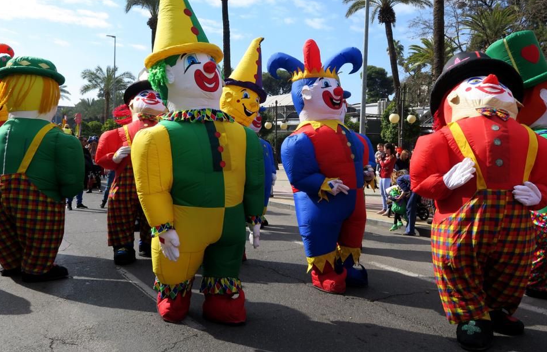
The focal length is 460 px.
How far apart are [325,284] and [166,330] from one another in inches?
64.4

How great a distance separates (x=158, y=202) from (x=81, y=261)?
318 centimetres

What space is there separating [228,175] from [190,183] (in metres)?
0.30

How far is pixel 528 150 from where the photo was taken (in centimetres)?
314

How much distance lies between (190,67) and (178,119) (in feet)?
1.42

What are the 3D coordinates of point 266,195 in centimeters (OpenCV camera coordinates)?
(-7, 20, 469)

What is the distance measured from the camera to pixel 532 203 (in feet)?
9.91

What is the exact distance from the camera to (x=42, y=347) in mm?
3333

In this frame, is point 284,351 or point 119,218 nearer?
point 284,351

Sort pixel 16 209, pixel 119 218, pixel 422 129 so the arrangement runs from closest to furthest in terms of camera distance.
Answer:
pixel 16 209, pixel 119 218, pixel 422 129

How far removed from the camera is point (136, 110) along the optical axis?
5.63 m

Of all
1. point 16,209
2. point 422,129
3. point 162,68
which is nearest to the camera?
point 162,68

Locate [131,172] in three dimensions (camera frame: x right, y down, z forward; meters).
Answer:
(-1.70, -0.05, 5.63)

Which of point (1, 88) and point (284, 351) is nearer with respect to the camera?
point (284, 351)

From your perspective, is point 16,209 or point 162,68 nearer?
point 162,68

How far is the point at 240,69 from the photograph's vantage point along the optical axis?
570 cm

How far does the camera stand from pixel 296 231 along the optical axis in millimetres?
8343

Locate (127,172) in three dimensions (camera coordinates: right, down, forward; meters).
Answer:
(-1.73, -0.05, 5.59)

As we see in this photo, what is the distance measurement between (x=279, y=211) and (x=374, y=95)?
55.9 meters

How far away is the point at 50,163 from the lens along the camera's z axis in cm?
481

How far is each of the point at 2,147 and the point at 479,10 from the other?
82.3 feet

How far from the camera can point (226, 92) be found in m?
5.65

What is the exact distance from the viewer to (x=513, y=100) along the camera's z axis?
3.32m
